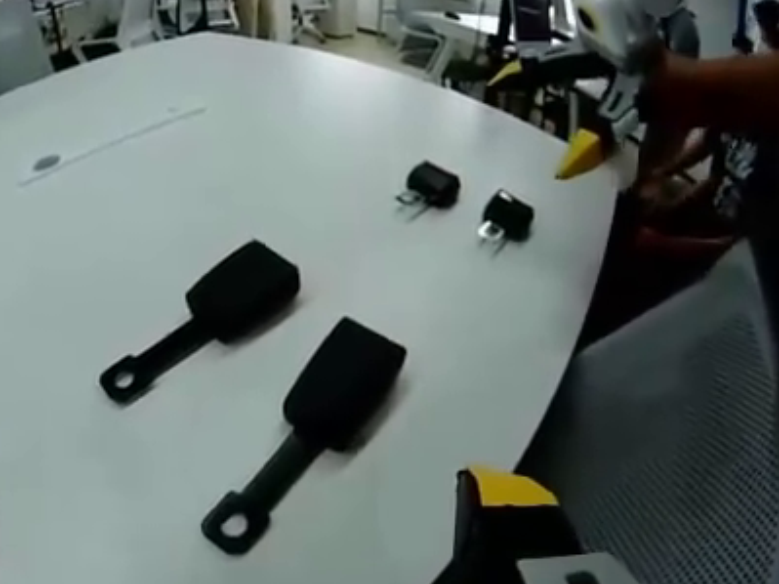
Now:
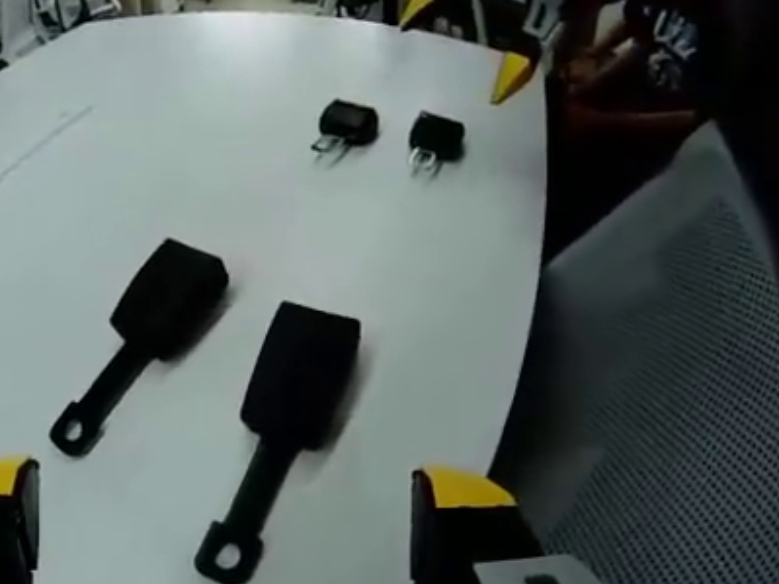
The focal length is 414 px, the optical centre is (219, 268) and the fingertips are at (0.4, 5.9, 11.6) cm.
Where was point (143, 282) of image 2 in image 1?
[223, 270]
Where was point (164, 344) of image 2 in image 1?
[228, 330]
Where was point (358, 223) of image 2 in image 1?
[422, 272]
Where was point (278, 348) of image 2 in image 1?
[329, 355]
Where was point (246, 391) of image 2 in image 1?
[293, 386]
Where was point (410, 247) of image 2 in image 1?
[464, 303]
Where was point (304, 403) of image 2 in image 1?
[340, 408]
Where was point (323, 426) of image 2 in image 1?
[352, 432]
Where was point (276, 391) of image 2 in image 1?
[318, 392]
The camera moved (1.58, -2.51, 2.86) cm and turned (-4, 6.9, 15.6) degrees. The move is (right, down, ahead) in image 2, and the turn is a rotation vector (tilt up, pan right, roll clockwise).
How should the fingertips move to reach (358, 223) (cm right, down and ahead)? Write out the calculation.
In image 1: (422, 272)
Lens distortion: too large to triangulate
Depth by eye ≈ 30.1 cm
Right of the camera ≈ 10.6 cm
Down from the camera ≈ -3.4 cm
Offset = (right, down, depth) - fingertips = (10.6, -3.4, 30.1) - (0.4, 5.9, 11.6) = (10.2, -9.3, 18.5) cm
Would the fingertips close on that exact spot? no
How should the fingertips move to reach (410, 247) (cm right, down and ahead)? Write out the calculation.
In image 1: (464, 303)
Lens distortion: noticeable, but triangulation still works here
With the camera's turn undone = (464, 303) rotated by (4, -6.9, -15.6) degrees = (398, 216)
Parallax in y = 216 - 247 = -31 px
Pixels from centre = 216 - 268 = -52 px
Depth = (focal length · move down - pixels from centre · move ahead) / parallax = (414 · (-2.51) - (-52) · 2.86) / (-31) = (-1039.14 - (-148.72)) / (-31) = -890.42 / (-31) = 28.7 cm
Right of the camera ≈ 14.4 cm
Down from the camera ≈ -1.6 cm
Offset = (right, down, depth) - fingertips = (14.4, -1.6, 28.7) - (0.4, 5.9, 11.6) = (14.0, -7.5, 17.1) cm
Would the fingertips close on that exact spot? no
